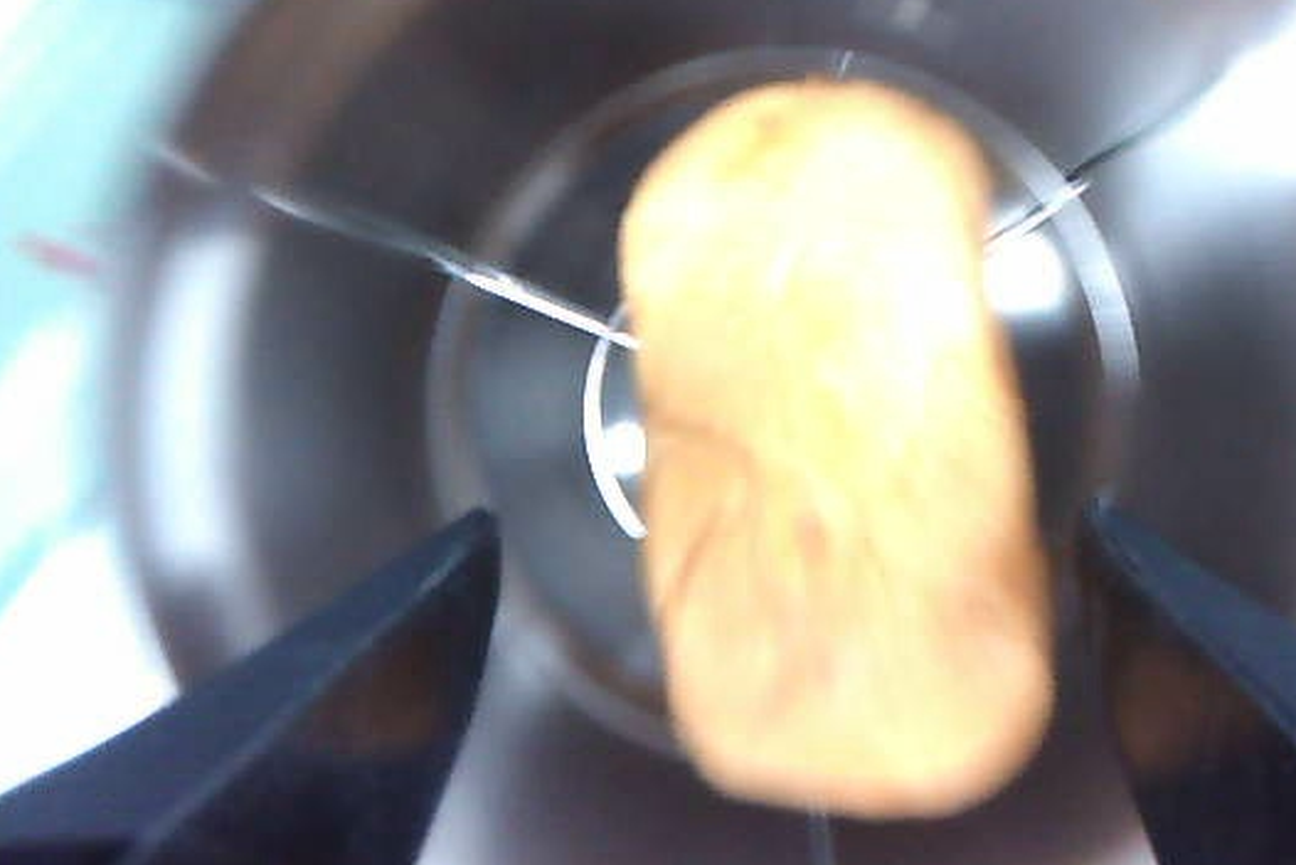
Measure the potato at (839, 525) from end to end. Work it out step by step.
Actual span ≈ 8.5 cm
Endpoints: (776, 87), (881, 816)
Span in the image = √((881 − 776)² + (816 − 87)²) = 737 px
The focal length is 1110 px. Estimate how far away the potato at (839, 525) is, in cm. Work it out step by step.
Distance = focal length × actual span / span in the image = 1110 × 8.5 / 737 = 12.8 cm
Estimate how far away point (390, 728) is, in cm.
9.5
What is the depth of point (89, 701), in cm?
19.9
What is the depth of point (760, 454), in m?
0.13
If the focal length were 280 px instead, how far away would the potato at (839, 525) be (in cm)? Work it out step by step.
Distance = focal length × actual span / span in the image = 280 × 8.5 / 737 = 3.2 cm
